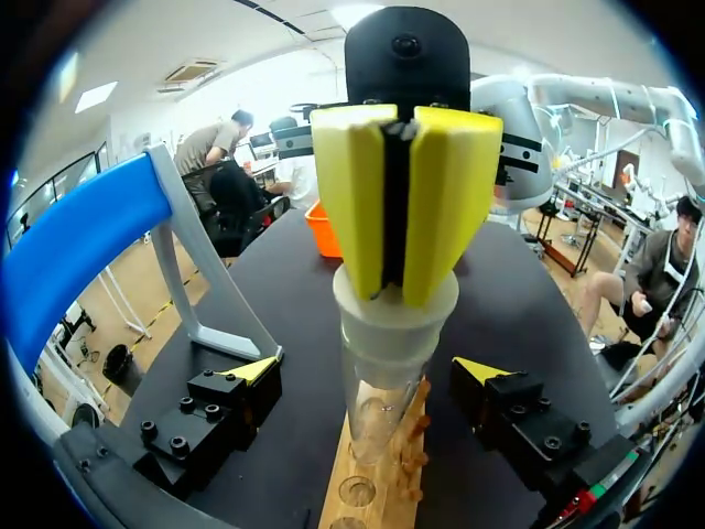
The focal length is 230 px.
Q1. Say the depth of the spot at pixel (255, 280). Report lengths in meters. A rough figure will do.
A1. ~0.40 meters.

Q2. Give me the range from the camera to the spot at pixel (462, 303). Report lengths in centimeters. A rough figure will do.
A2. ~35 centimeters.

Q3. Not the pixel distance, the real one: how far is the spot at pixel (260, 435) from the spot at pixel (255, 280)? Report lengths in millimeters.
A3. ~284 millimeters.

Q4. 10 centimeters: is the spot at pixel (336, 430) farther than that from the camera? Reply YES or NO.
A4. YES.

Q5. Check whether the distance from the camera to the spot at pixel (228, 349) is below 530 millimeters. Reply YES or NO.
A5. YES.

